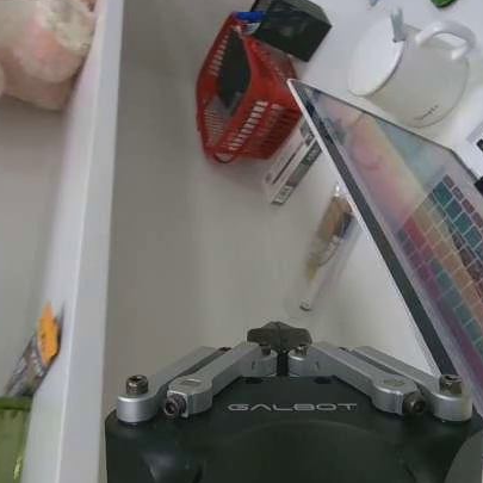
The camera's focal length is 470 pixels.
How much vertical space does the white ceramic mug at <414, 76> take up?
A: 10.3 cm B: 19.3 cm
A: 10.3 cm
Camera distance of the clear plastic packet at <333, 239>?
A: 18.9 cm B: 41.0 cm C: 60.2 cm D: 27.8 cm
C: 60.2 cm
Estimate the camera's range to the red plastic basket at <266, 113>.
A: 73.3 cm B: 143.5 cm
A: 73.3 cm
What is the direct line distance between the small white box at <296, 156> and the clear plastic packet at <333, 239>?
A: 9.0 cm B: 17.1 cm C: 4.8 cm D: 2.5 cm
B: 17.1 cm
